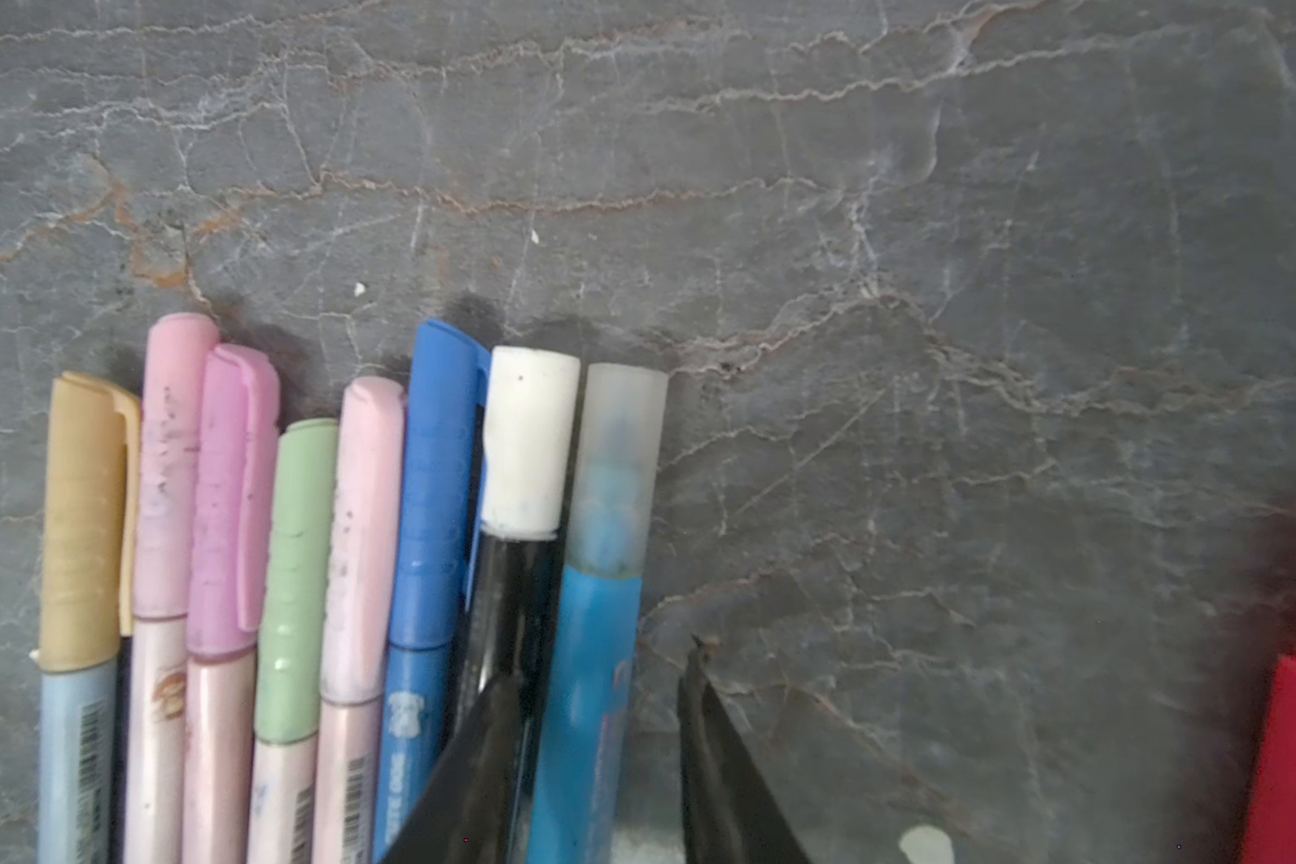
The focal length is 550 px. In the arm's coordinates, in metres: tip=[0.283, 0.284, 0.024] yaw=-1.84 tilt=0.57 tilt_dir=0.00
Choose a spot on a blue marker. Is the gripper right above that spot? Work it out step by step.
Blue marker: pixel (586, 737)
Going straight down, the gripper lands at: (591, 708)
Offset right in the picture ≈ -0.001 m
Offset up in the picture ≈ -0.004 m
Picture right, in the arm's axes = (cos(yaw), sin(yaw)) = (cos(-1.84), sin(-1.84)) = (-0.266, -0.964)
Picture up, in the arm's axes = (-sin(yaw), cos(yaw)) = (0.964, -0.266)
Move = offset right · picture right + offset up · picture up = -0.001 · (-0.266, -0.964) + (-0.004) · (0.964, -0.266) = (-0.004, 0.002) m
Goal = tip + move = (0.283, 0.284) + (-0.004, 0.002) = (0.279, 0.286) m
Length of the move = √((-0.004)² + 0.002²) = 0.004 m
Lined up (within 0.02 m)? 0.004 < 0.02, so yes
